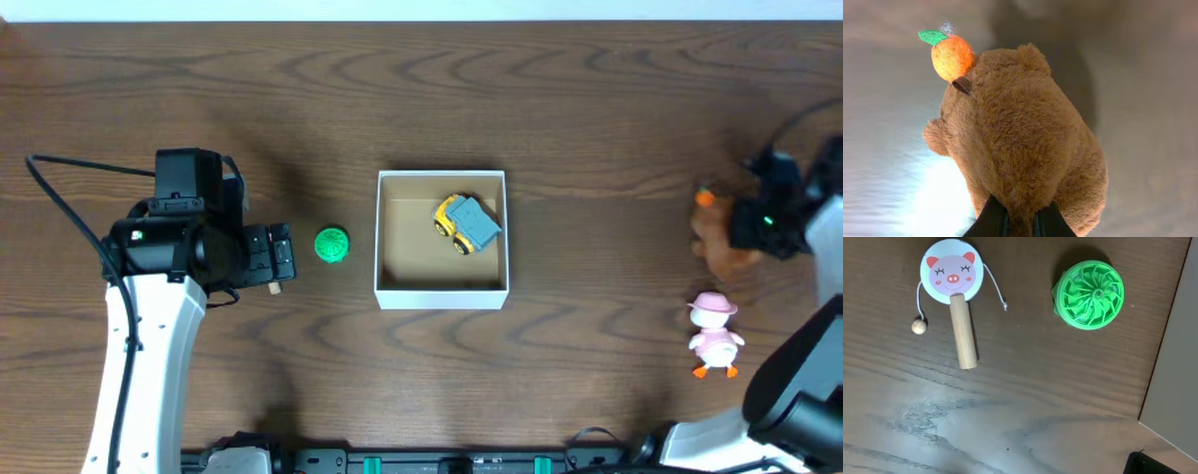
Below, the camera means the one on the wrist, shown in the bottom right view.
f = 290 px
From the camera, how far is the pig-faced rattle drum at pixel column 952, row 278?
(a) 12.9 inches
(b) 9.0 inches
b
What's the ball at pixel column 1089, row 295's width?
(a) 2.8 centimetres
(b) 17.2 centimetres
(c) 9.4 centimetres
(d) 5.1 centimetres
d
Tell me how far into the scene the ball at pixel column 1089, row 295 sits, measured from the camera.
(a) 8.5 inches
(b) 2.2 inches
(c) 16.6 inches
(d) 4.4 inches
a
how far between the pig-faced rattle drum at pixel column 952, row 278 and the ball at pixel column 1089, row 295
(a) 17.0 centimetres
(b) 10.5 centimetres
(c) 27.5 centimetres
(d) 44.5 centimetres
b
